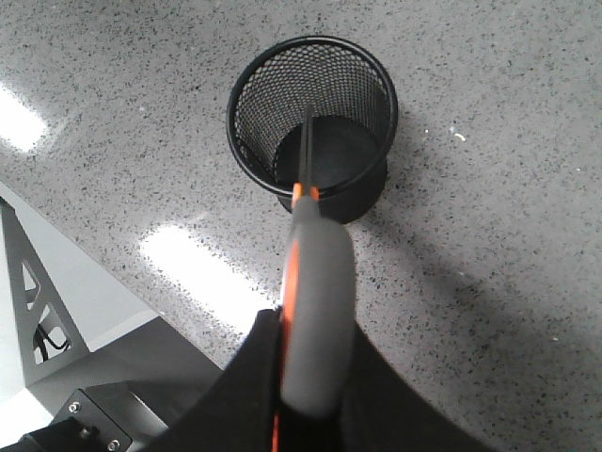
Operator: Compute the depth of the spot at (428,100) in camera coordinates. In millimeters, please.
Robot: 330 mm
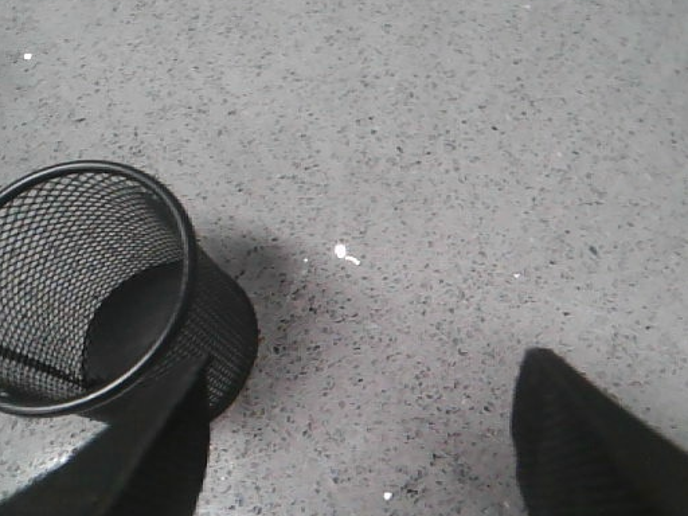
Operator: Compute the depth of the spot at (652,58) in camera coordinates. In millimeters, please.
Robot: 335 mm
